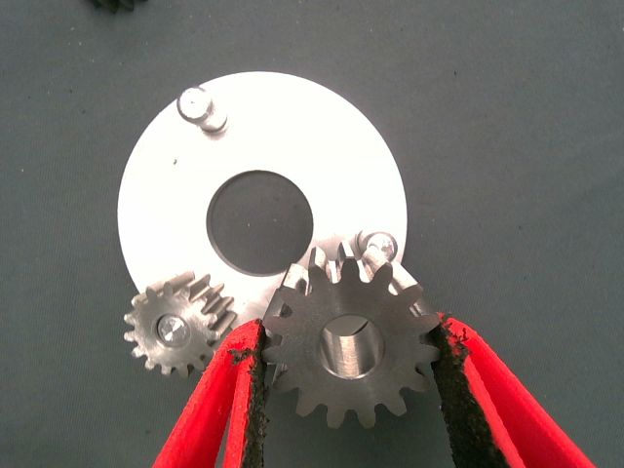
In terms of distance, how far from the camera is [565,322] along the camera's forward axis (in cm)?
18.1

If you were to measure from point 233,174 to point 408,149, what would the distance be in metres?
0.08

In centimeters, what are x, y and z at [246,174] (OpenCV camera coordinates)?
(-3.3, -3.2, 17.9)

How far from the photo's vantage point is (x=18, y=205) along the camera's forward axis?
18.8 centimetres

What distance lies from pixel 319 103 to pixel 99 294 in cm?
14.5

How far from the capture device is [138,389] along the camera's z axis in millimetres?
197

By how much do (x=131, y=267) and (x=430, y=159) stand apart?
15.1 cm

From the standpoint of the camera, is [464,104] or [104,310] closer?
[464,104]

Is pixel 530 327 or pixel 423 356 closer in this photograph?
pixel 423 356

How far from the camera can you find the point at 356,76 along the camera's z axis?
6.78 inches

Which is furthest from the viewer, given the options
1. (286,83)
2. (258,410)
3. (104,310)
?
(104,310)

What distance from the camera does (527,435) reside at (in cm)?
6.5

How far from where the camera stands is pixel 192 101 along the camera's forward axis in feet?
0.48

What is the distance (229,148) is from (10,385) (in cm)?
17.5

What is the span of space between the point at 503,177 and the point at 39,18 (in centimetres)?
23.2

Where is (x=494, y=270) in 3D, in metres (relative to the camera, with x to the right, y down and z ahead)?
(0.086, 0.014, 0.179)

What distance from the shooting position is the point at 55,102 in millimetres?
181

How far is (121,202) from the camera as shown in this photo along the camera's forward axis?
17.7 centimetres

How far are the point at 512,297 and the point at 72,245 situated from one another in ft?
0.72

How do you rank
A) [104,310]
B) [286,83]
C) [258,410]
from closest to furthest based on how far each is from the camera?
1. [258,410]
2. [286,83]
3. [104,310]

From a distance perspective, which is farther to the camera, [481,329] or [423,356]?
[481,329]

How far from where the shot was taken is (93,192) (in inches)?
7.27

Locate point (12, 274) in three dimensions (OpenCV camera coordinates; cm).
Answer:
(-15.7, 1.7, 19.2)
